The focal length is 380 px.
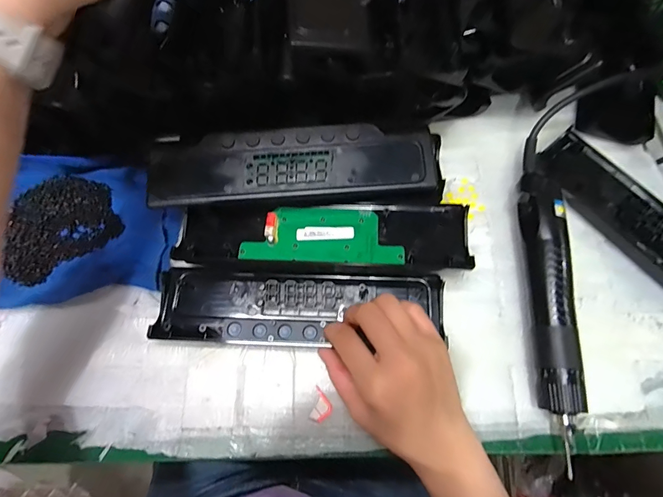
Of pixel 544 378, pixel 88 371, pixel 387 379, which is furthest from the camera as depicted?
pixel 88 371

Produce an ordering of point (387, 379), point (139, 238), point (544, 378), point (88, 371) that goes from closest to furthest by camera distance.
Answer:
point (387, 379) → point (544, 378) → point (88, 371) → point (139, 238)

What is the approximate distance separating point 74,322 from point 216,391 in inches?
5.84

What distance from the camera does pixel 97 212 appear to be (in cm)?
38.0

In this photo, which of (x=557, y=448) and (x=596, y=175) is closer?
(x=557, y=448)

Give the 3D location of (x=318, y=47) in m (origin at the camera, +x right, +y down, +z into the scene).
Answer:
(-0.009, -0.143, 0.270)

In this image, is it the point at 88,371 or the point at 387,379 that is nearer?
the point at 387,379

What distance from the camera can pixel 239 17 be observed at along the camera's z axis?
351 mm

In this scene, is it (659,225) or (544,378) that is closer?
(544,378)

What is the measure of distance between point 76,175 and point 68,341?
0.171m

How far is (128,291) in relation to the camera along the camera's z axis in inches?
14.03

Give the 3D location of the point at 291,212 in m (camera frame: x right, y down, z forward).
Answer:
(-0.036, -0.032, 0.338)

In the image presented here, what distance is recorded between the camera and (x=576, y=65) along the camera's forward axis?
352 millimetres

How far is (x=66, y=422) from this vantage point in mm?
319

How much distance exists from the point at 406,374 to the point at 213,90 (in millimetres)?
315

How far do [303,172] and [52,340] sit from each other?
0.883 ft

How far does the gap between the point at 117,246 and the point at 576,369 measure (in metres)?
0.408

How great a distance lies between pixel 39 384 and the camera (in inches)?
12.86

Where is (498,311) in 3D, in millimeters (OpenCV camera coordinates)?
(147, 55, 331)

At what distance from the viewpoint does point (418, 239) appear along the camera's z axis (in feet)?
1.088

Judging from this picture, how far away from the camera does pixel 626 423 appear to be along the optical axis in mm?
297

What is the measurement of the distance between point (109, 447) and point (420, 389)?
256mm

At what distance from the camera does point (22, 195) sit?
1.280 feet
